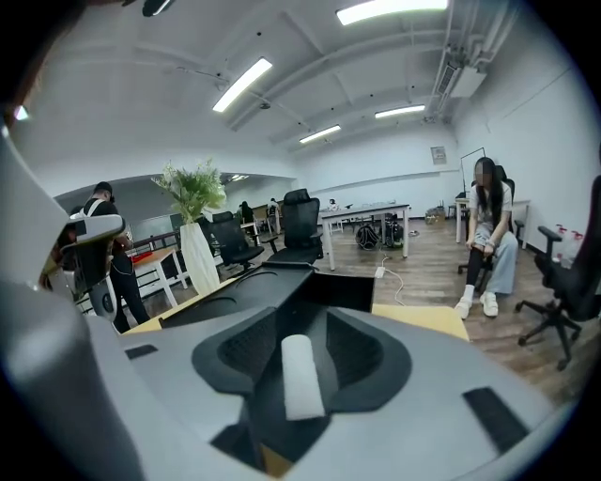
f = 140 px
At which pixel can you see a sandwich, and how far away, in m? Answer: I can't find the sandwich in this picture.
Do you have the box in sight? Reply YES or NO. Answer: YES
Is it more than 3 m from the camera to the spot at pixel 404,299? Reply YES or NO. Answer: NO
